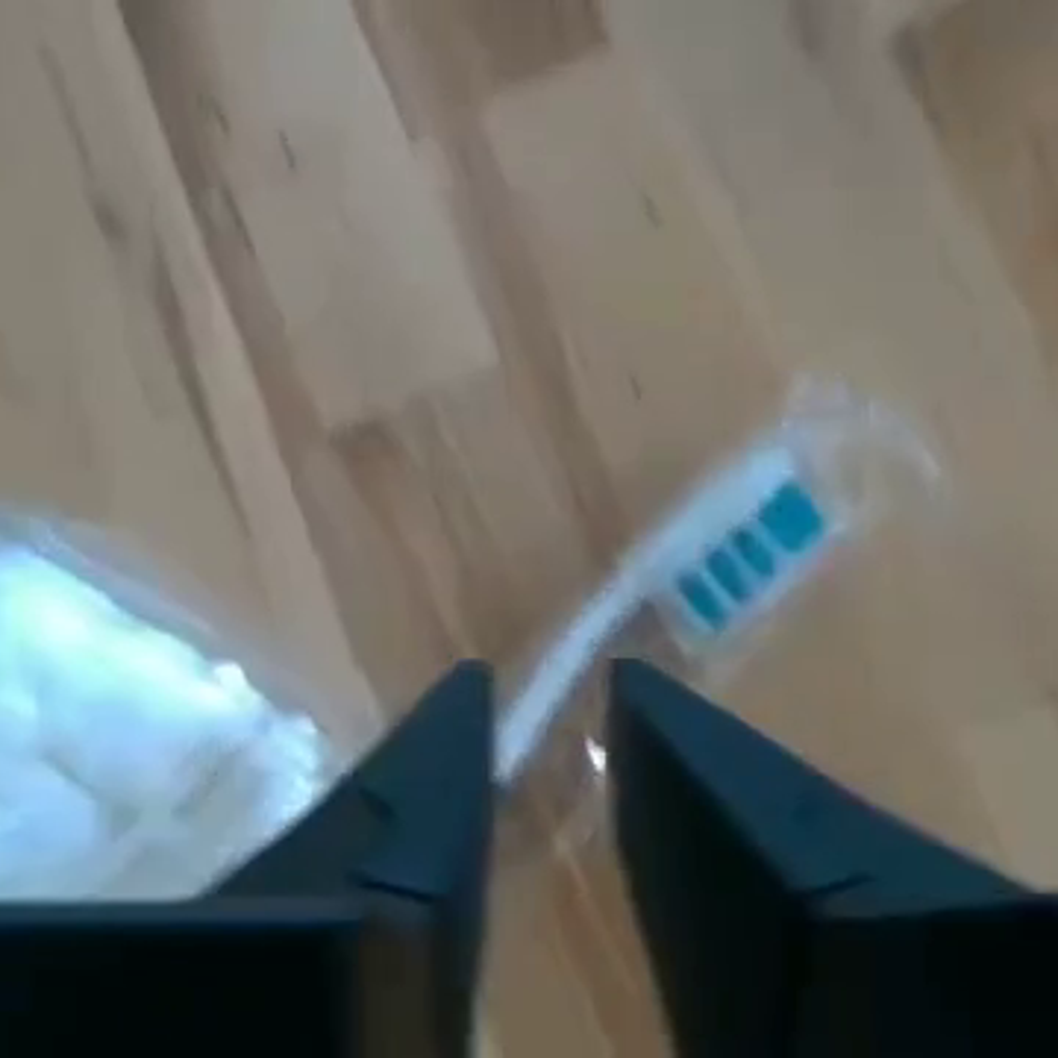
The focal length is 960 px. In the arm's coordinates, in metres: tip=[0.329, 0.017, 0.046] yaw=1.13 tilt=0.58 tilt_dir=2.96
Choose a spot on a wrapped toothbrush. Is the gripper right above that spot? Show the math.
Wrapped toothbrush: at (733, 559)
Spot straight below the gripper: (584, 699)
Error right in the picture ≈ 0.025 m
Error up in the picture ≈ 0.023 m
Picture right, in the arm's axes = (cos(yaw), sin(yaw)) = (cos(1.13), sin(1.13)) = (0.427, 0.904)
Picture up, in the arm's axes = (-sin(yaw), cos(yaw)) = (-0.904, 0.427)
Move = error right · picture right + error up · picture up = 0.025 · (0.427, 0.904) + 0.023 · (-0.904, 0.427) = (-0.010, 0.032) m
Goal = tip + move = (0.329, 0.017) + (-0.010, 0.032) = (0.319, 0.049) m
Length of the move = √((-0.010)² + 0.032²) = 0.034 m
Lined up (within 0.02 m)? 0.034 ≥ 0.02, so no
